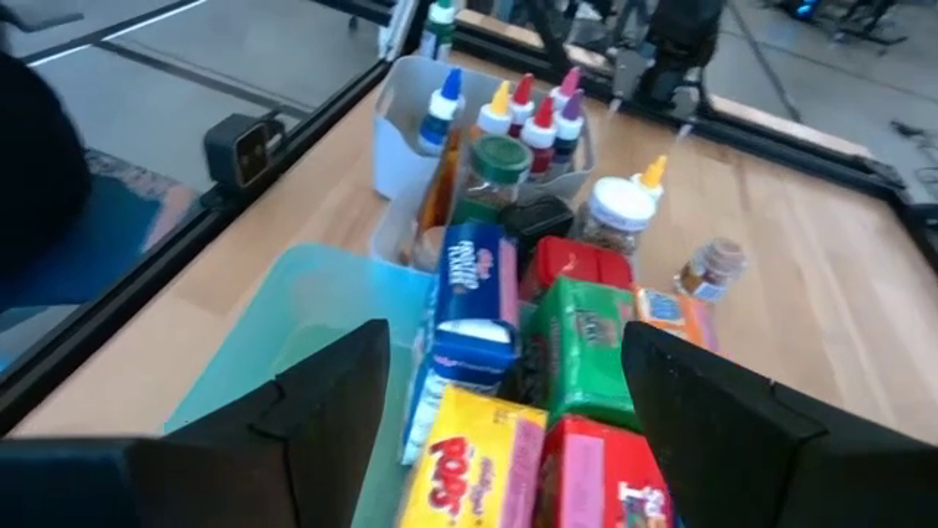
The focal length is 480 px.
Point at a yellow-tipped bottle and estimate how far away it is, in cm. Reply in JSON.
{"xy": [647, 181], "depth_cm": 37.2}
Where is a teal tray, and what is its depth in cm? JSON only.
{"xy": [327, 291], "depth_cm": 31.2}
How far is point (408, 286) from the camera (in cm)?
30.0
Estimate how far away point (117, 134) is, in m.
1.65
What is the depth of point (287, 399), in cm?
6.8
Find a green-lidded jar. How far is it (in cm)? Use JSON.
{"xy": [496, 169], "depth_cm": 32.4}
